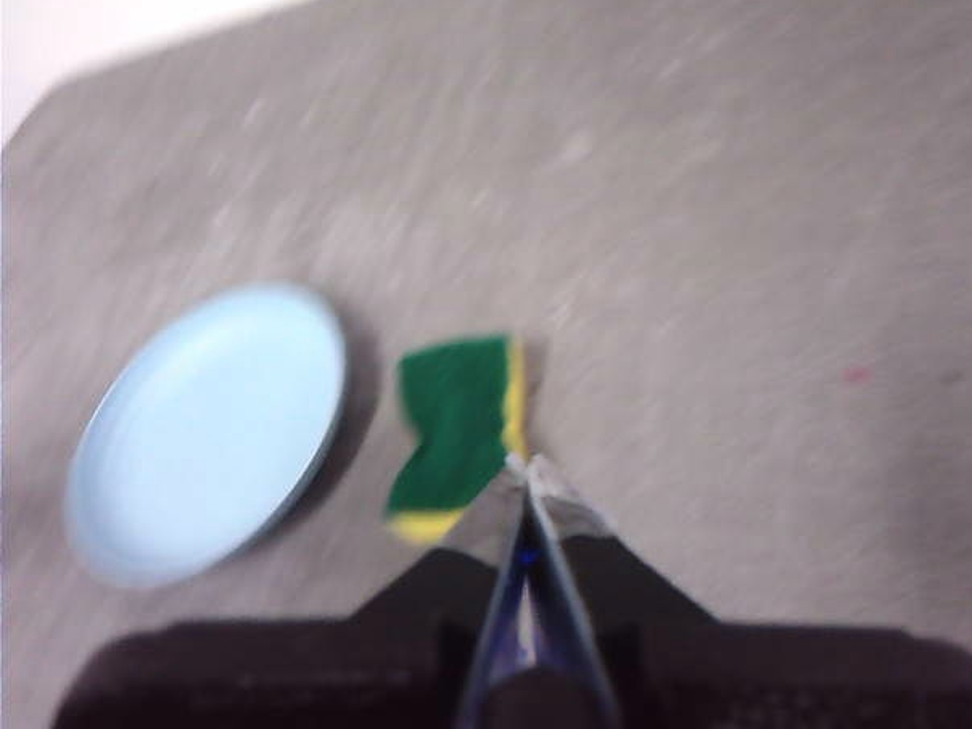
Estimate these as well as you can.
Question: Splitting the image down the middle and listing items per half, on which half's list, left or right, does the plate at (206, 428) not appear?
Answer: right

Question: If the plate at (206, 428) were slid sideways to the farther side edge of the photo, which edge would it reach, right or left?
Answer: right

